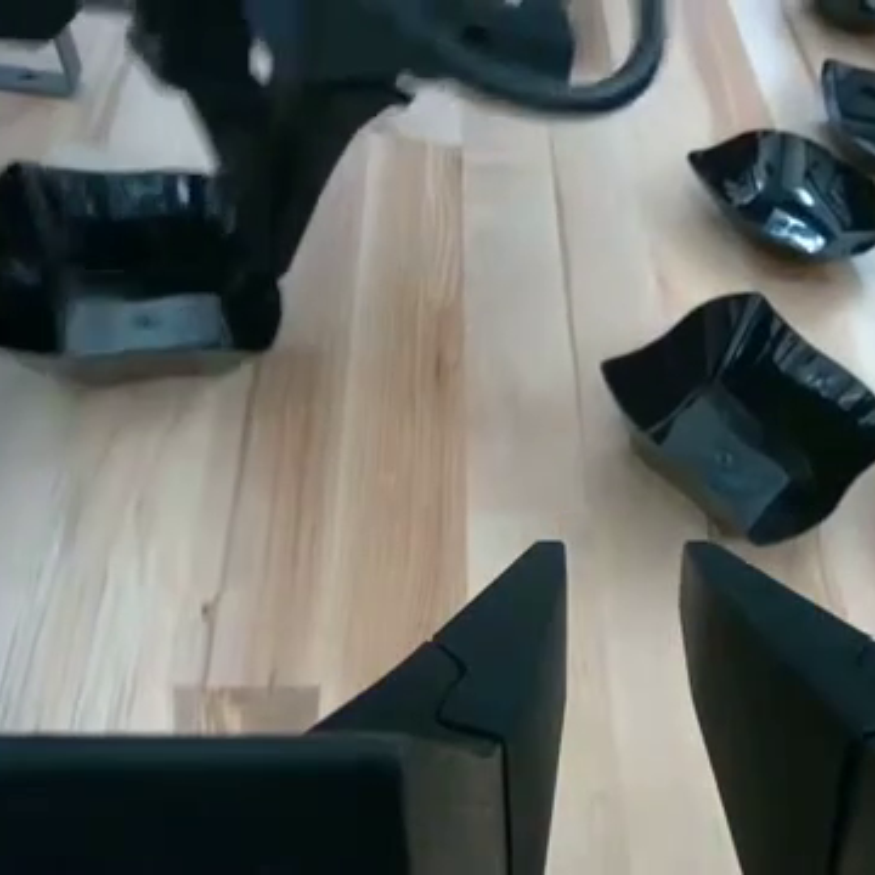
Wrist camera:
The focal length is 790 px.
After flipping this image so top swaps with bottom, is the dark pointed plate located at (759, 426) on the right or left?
Right.
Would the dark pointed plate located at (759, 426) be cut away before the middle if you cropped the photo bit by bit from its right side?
Yes.
